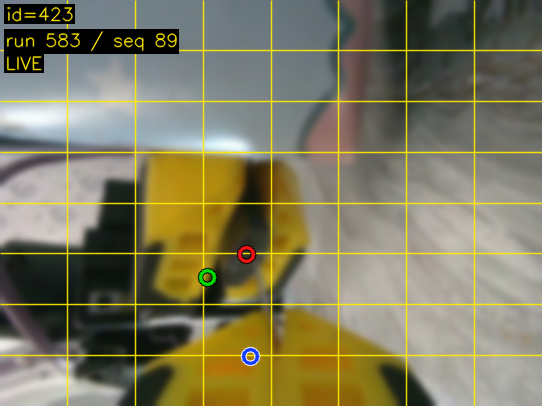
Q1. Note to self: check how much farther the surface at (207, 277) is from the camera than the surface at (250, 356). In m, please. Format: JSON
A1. {"estimate_m": 0.056}

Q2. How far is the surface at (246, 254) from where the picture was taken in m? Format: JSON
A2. {"estimate_m": 0.108}

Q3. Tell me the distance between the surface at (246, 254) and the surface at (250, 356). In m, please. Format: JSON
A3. {"estimate_m": 0.043}

